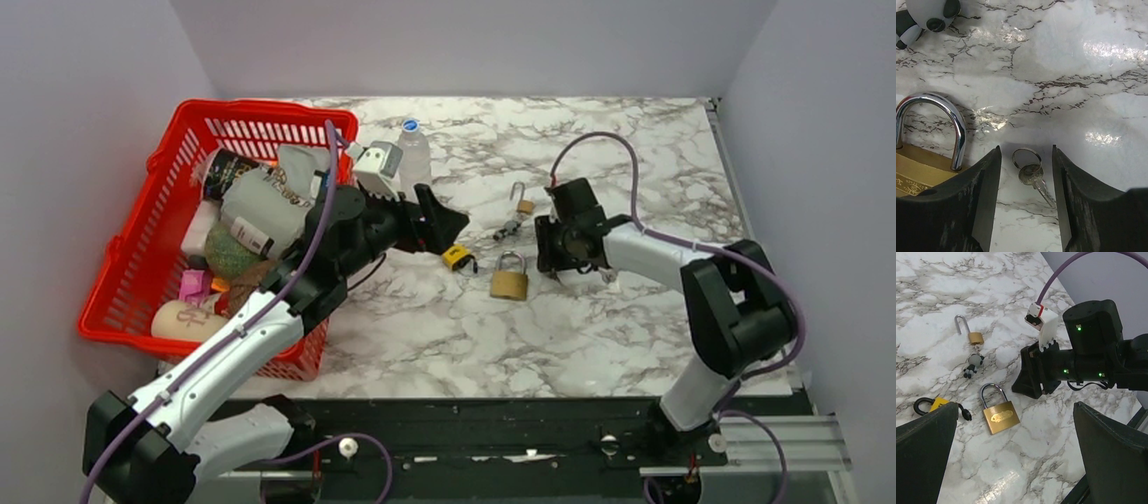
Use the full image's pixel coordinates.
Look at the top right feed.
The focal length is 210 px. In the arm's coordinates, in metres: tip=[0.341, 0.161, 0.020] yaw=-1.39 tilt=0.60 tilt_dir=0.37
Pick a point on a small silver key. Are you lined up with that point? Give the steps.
Small silver key: at (1034, 176)
Where the gripper would land if lowered vertically: (1027, 151)
Offset right in the picture ≈ 0.005 m
Offset up in the picture ≈ -0.021 m
Picture right, in the arm's axes = (cos(yaw), sin(yaw)) = (cos(-1.39), sin(-1.39)) = (0.180, -0.984)
Picture up, in the arm's axes = (-sin(yaw), cos(yaw)) = (0.984, 0.180)
Move = offset right × picture right + offset up × picture up = 0.005 × (0.180, -0.984) + (-0.021) × (0.984, 0.180) = (-0.020, -0.009) m
Target = tip + move = (0.341, 0.161) + (-0.020, -0.009) = (0.321, 0.152) m
Distance to move = √((-0.020)² + (-0.009)²) = 0.022 m
Lined up (within 0.02 m)? 0.022 ≥ 0.02, so no
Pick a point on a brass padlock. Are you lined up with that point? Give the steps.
Brass padlock: at (914, 169)
Where the gripper would land if lowered vertically: (1027, 151)
Offset right in the picture ≈ -0.082 m
Offset up in the picture ≈ -0.011 m
Picture right, in the arm's axes = (cos(yaw), sin(yaw)) = (cos(-1.39), sin(-1.39)) = (0.180, -0.984)
Picture up, in the arm's axes = (-sin(yaw), cos(yaw)) = (0.984, 0.180)
Move = offset right × picture right + offset up × picture up = -0.082 × (0.180, -0.984) + (-0.011) × (0.984, 0.180) = (-0.026, 0.079) m
Target = tip + move = (0.341, 0.161) + (-0.026, 0.079) = (0.315, 0.240) m
Distance to move = √((-0.026)² + 0.079²) = 0.083 m
Lined up (within 0.02 m)? 0.083 ≥ 0.02, so no
